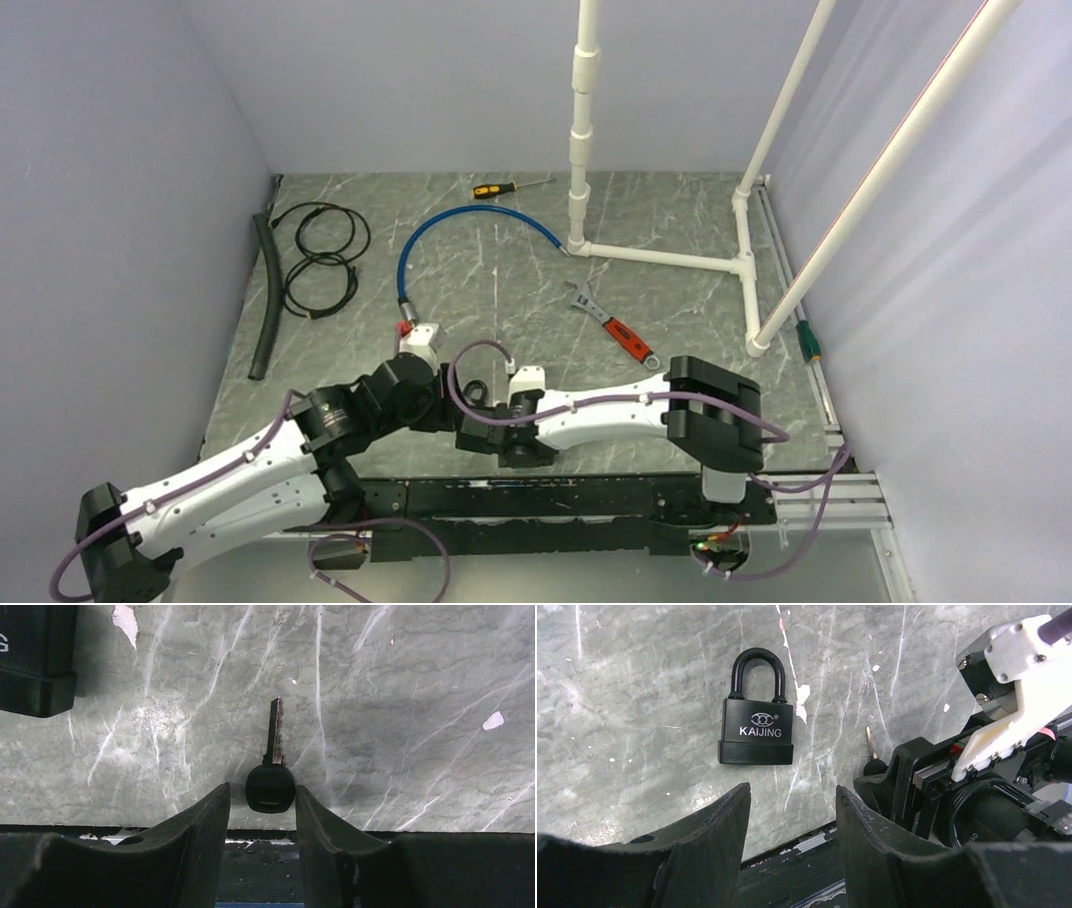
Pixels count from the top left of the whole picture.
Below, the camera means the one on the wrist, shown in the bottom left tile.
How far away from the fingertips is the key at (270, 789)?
0.2 in.
